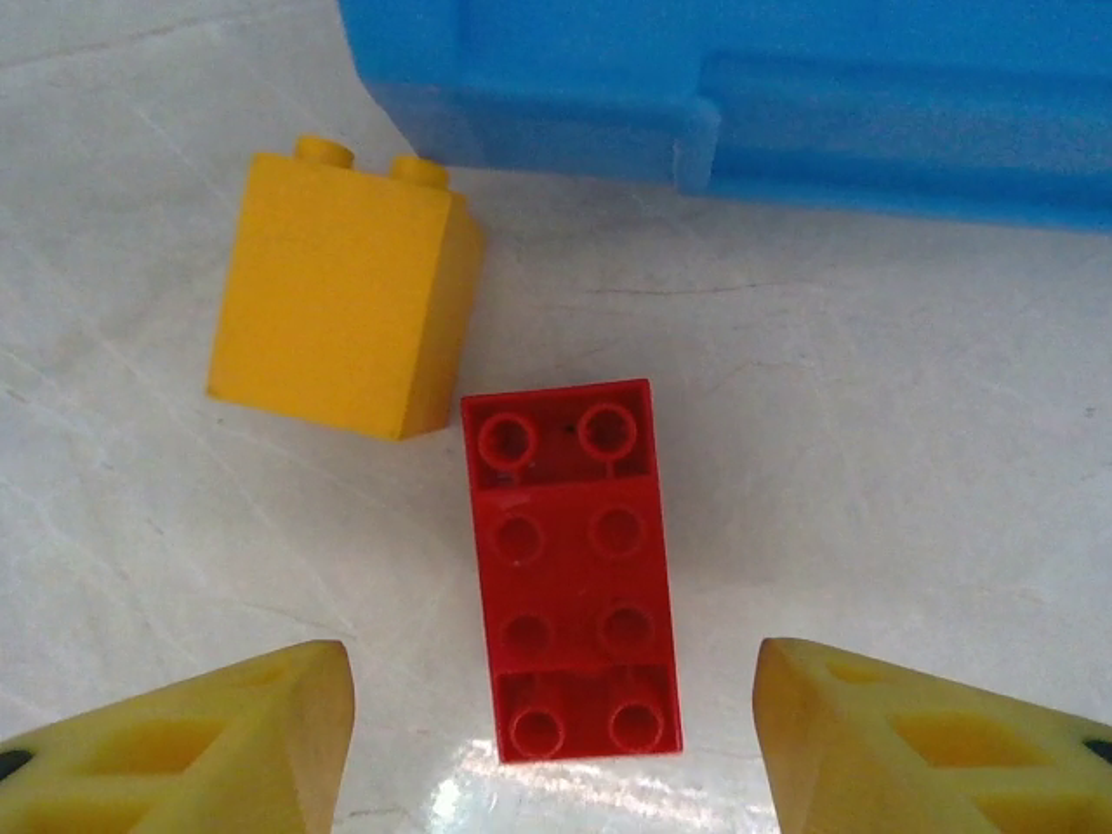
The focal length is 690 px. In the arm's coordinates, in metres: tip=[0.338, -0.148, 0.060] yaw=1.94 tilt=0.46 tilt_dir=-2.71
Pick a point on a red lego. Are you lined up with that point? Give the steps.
Red lego: pixel (562, 461)
Where the gripper would land: (554, 636)
Gap right in the image ≈ 0.002 m
Gap up in the image ≈ 0.029 m
Image right, in the arm's axes = (cos(yaw), sin(yaw)) = (cos(1.94), sin(1.94)) = (-0.361, 0.933)
Image up, in the arm's axes = (-sin(yaw), cos(yaw)) = (-0.933, -0.361)
Move = gap right · image right + gap up · image up = 0.002 · (-0.361, 0.933) + 0.029 · (-0.933, -0.361) = (-0.028, -0.009) m
Target = tip + move = (0.338, -0.148) + (-0.028, -0.009) = (0.310, -0.157) m
Distance to move = √((-0.028)² + (-0.009)²) = 0.029 m
Lined up (within 0.02 m)? 0.029 ≥ 0.02, so no
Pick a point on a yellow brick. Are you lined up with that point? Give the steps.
Yellow brick: pixel (353, 273)
Where the gripper would land: (554, 636)
Gap right in the image ≈ -0.029 m
Gap up in the image ≈ 0.057 m
Image right, in the arm's axes = (cos(yaw), sin(yaw)) = (cos(1.94), sin(1.94)) = (-0.361, 0.933)
Image up, in the arm's axes = (-sin(yaw), cos(yaw)) = (-0.933, -0.361)
Move = gap right · image right + gap up · image up = -0.029 · (-0.361, 0.933) + 0.057 · (-0.933, -0.361) = (-0.043, -0.048) m
Target = tip + move = (0.338, -0.148) + (-0.043, -0.048) = (0.295, -0.196) m
Distance to move = √((-0.043)² + (-0.048)²) = 0.064 m
Lined up (within 0.02 m)? 0.064 ≥ 0.02, so no
